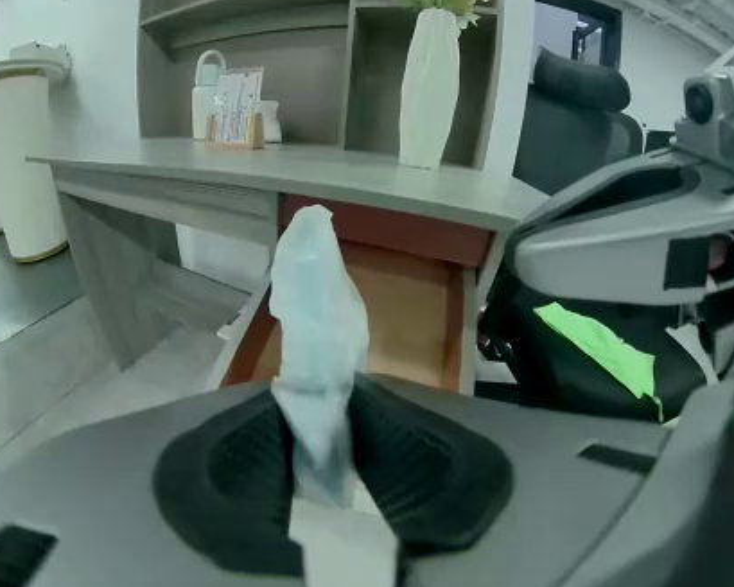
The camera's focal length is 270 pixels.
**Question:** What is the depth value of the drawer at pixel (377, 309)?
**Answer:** 297 millimetres

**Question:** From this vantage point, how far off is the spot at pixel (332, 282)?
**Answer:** 89 millimetres

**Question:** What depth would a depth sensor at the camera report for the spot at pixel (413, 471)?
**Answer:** 76 millimetres

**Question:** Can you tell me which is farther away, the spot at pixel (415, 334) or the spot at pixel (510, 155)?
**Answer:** the spot at pixel (510, 155)

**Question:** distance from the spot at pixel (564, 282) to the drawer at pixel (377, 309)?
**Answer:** 207 millimetres

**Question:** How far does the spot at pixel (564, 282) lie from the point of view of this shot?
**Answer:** 104 millimetres

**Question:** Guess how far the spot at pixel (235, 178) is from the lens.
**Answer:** 194 millimetres

